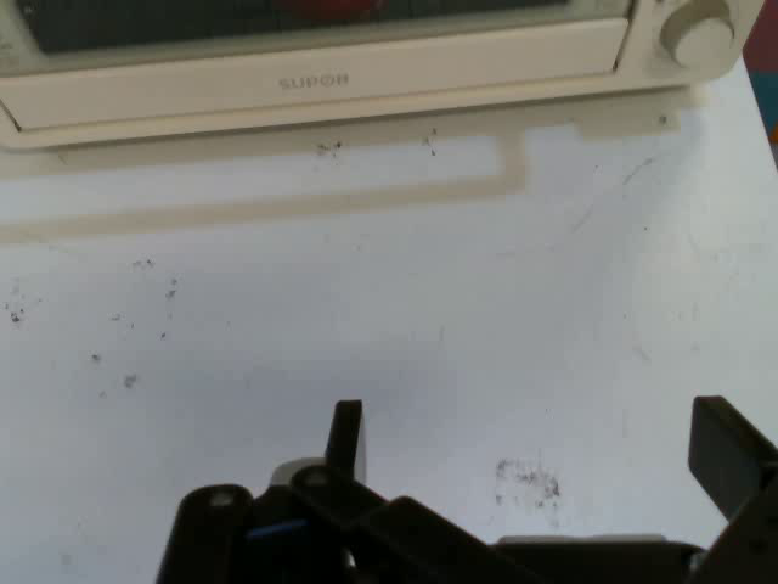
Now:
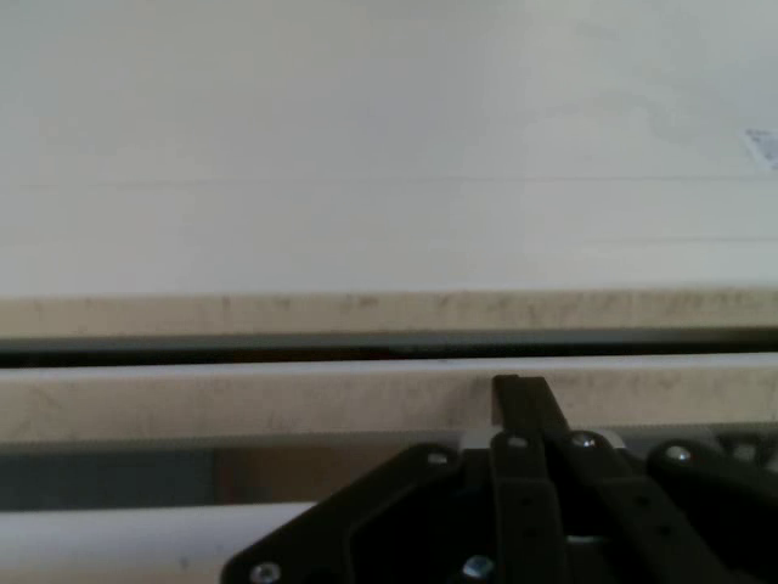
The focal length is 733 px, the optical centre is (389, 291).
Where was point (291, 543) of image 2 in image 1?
on the gripper
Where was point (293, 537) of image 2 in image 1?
on the gripper
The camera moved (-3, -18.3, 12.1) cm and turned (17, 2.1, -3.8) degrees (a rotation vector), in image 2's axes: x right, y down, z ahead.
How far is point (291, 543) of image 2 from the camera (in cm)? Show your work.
In image 1: it moves with the camera, so can't triangulate
Estimated depth ≈ 10.7 cm
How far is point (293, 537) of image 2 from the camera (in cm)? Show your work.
In image 1: it moves with the camera, so can't triangulate
Estimated depth ≈ 10.8 cm
